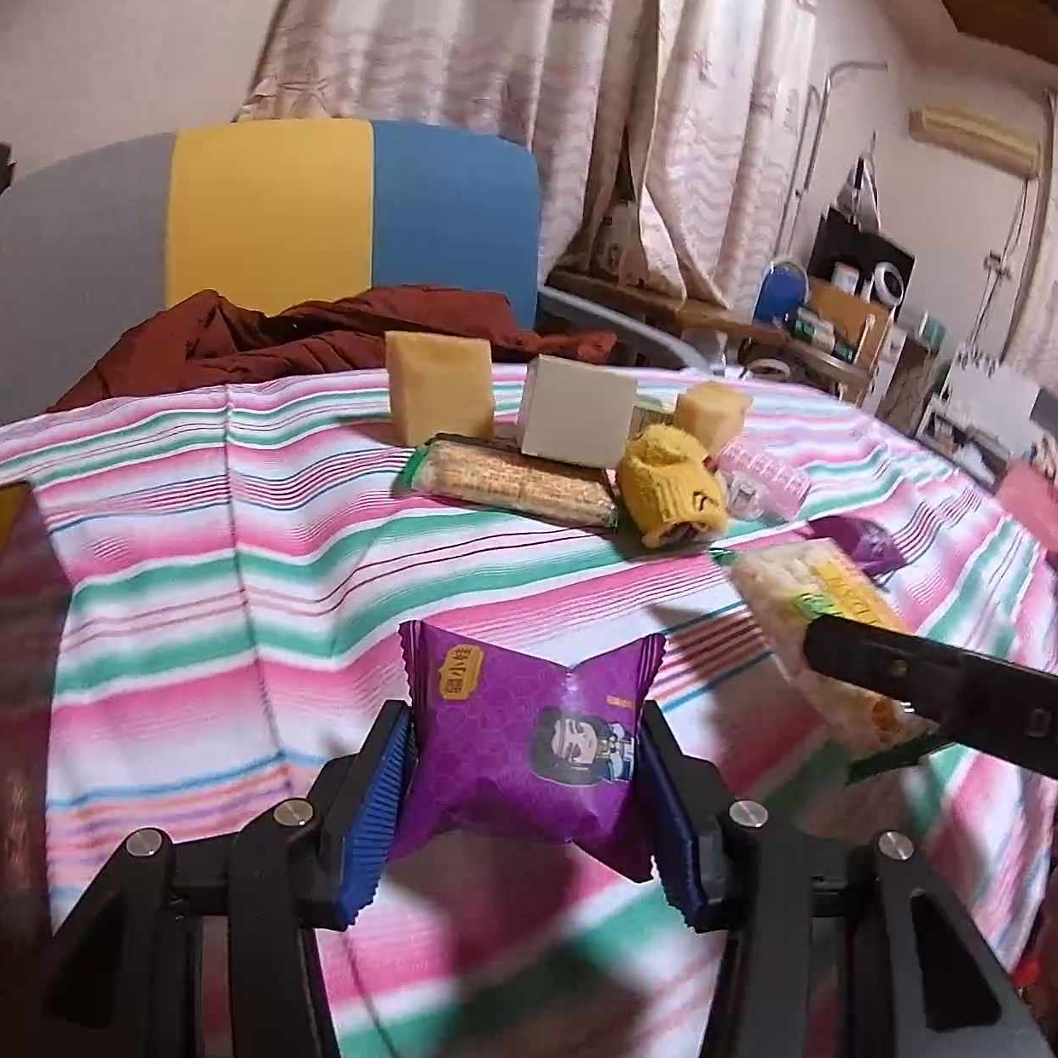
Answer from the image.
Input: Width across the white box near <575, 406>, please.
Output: I'd estimate 0.06 m.
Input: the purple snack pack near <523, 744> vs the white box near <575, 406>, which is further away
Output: That's the white box.
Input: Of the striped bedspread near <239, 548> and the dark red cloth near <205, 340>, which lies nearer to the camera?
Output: The striped bedspread.
